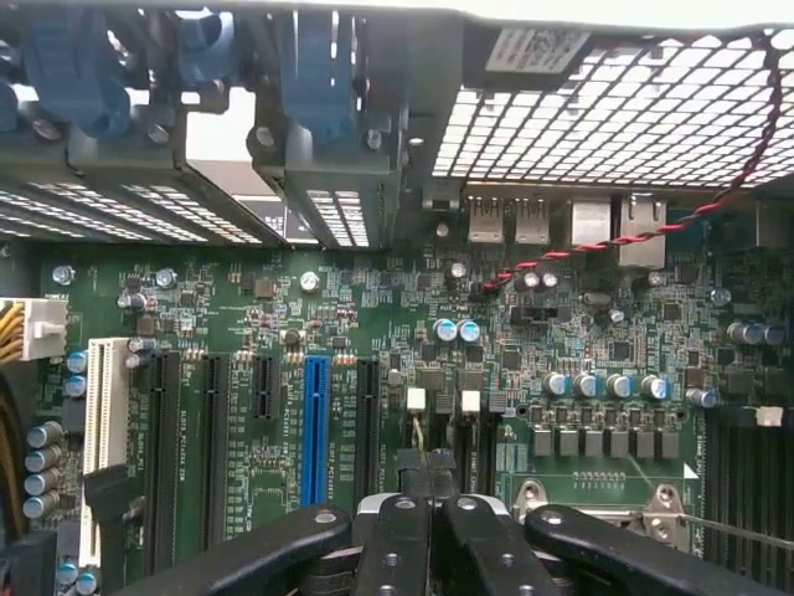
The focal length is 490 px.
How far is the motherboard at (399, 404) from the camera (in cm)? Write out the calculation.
True size ≈ 30.3 cm
Edge pixels: (38, 415), (773, 394)
Apparent size = √((773 - 38)² + (415 - 394)²) = 735 px
Depth = focal length · true size / apparent size = 490 · 30.3 / 735 = 20.2 cm
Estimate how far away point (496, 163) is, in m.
0.149
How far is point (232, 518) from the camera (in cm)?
19.7
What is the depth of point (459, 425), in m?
0.195
